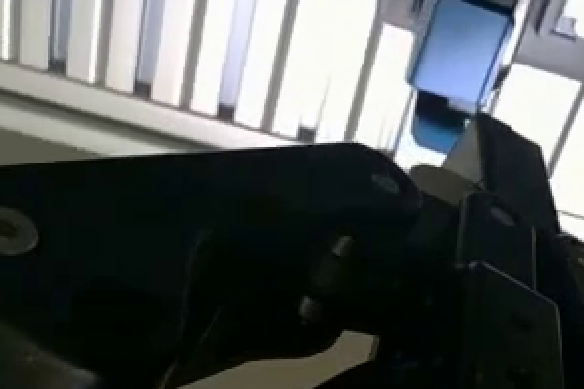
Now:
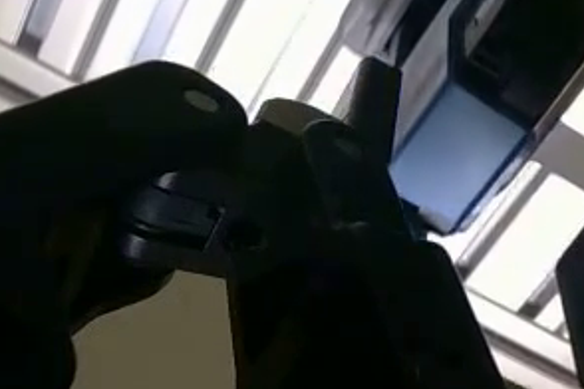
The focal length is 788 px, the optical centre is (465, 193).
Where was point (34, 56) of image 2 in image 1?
[148, 98]
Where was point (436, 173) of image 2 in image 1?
[450, 69]
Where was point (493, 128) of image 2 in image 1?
[482, 21]
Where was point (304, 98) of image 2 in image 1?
[367, 76]
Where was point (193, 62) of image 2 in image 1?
[271, 70]
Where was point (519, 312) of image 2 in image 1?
out of view
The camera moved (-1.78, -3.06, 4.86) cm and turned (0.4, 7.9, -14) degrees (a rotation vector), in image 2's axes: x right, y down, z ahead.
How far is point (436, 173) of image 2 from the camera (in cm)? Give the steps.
In image 1: (450, 69)
Lens distortion: small
Corrected for the turn = (450, 69) rotated by (-0.4, -7.9, 14) degrees = (372, 60)
Parallax in y = 60 − 173 = -113 px
Pixels from centre = 60 − 193 = -133 px
Depth = (focal length × move down − pixels from centre × move ahead) / parallax = (788 × (-3.06) − (-133) × 4.86) / (-113) = (-2411.28 − (-646.38)) / (-113) = -1764.9 / (-113) = 15.6 cm
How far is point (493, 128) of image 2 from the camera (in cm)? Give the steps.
In image 1: (482, 21)
Lens distortion: small
Corrected for the turn = (482, 21) rotated by (-0.4, -7.9, 14) degrees = (415, 22)
Parallax in y = 22 − 128 = -106 px
Pixels from centre = 22 − 193 = -171 px
Depth = (focal length × move down − pixels from centre × move ahead) / parallax = (788 × (-3.06) − (-171) × 4.86) / (-106) = (-2411.28 − (-831.06)) / (-106) = -1580.22 / (-106) = 14.9 cm
